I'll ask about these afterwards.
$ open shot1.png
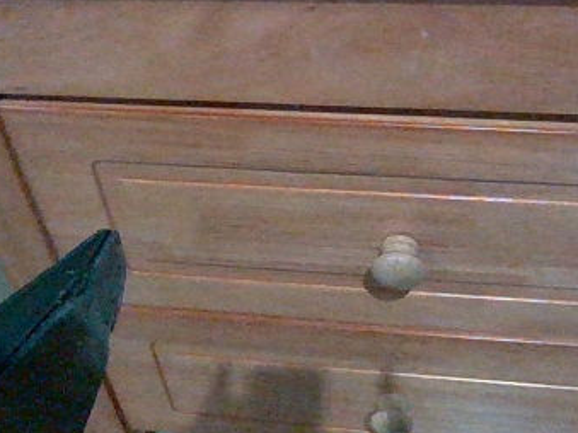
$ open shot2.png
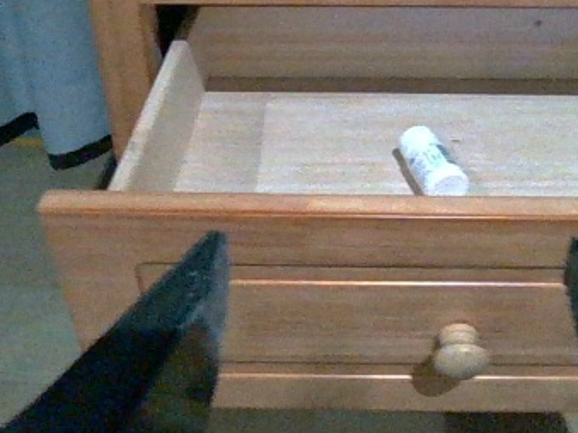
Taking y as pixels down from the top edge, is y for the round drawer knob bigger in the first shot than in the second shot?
no
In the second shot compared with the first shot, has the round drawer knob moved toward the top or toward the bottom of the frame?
toward the bottom
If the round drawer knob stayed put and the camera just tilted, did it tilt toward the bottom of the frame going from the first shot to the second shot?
no
